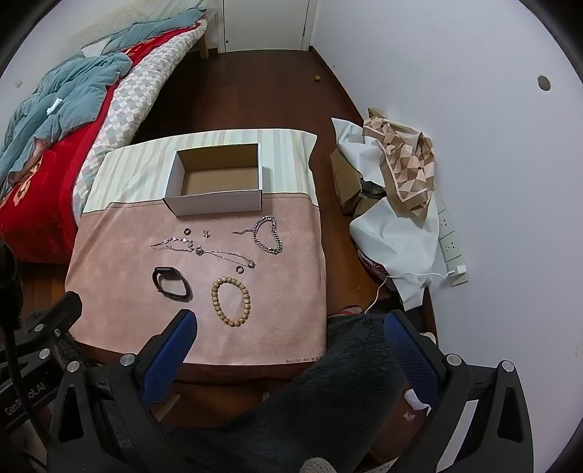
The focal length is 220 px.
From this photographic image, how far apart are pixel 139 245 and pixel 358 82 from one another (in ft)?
4.669

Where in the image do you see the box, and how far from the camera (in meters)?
[218, 204], 0.394 meters

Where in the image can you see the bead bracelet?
(230, 301)

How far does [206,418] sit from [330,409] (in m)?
0.678

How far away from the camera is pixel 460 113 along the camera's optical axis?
470 mm

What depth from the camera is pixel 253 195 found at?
37.7 centimetres

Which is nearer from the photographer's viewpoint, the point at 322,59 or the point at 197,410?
the point at 197,410

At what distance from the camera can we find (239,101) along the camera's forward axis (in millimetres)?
1215

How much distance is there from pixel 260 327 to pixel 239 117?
1232 millimetres

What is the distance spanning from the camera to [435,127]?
0.608 m

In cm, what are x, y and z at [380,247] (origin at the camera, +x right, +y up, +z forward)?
(32.1, -0.1, 74.6)

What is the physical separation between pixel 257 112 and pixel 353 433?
1474 millimetres

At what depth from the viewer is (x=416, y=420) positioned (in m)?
0.695

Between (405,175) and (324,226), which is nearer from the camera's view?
(405,175)

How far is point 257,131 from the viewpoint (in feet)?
1.693

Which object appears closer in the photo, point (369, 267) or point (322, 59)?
point (369, 267)

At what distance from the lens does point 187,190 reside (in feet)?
1.423

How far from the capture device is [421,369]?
0.067 m

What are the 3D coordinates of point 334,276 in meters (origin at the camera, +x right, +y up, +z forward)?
(0.175, -0.113, 0.861)
